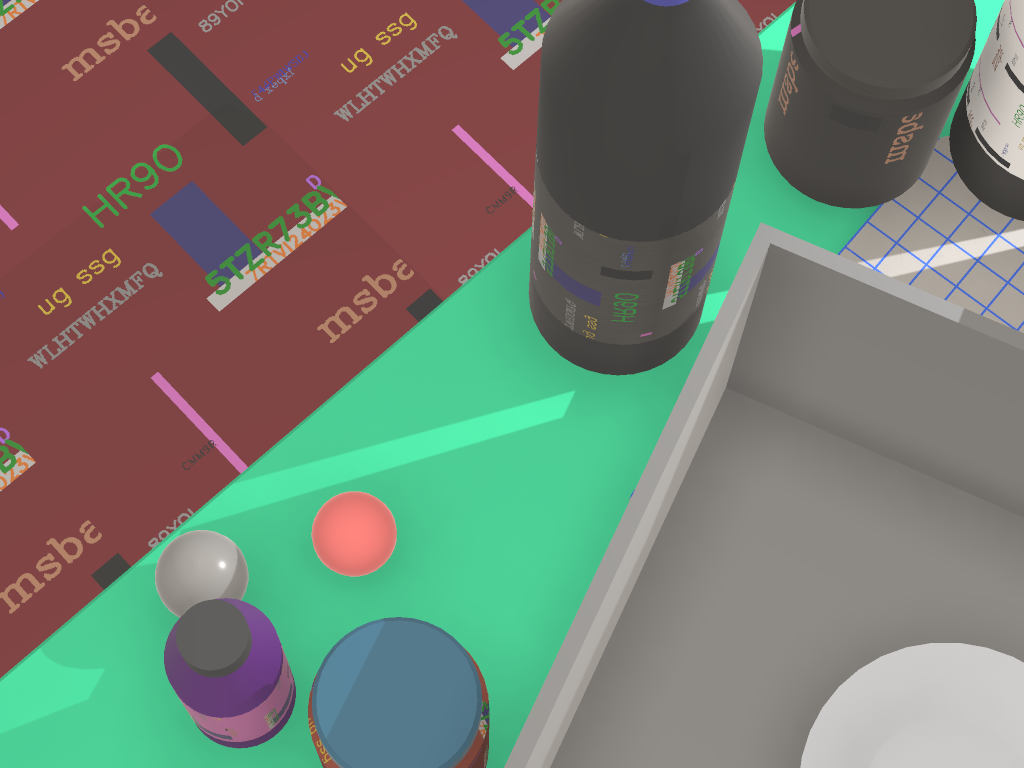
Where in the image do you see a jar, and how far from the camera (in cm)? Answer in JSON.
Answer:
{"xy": [399, 700], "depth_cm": 84.8}

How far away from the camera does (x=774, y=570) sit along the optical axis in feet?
3.205

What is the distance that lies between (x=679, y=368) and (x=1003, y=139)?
0.628 ft

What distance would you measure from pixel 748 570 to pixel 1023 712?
5.55 inches

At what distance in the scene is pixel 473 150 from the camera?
77.91 inches

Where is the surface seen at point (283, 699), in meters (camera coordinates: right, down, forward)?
(-0.102, 0.141, 0.918)

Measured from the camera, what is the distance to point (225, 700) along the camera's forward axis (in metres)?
0.868

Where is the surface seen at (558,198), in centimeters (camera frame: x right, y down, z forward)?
(2.0, -7.9, 87.1)

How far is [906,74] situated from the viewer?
3.061 ft

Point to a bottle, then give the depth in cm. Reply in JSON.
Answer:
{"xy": [230, 672], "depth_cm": 85.5}

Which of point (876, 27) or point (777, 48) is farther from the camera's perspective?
point (777, 48)

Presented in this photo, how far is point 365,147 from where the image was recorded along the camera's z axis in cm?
197.9

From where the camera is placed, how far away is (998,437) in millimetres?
922

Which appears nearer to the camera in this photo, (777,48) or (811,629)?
(811,629)

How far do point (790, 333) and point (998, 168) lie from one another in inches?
6.66

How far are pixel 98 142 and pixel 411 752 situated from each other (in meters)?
1.251

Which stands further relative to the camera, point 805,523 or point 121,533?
point 121,533

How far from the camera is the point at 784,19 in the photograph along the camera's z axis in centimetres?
108.9

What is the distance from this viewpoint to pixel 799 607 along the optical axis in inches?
38.21
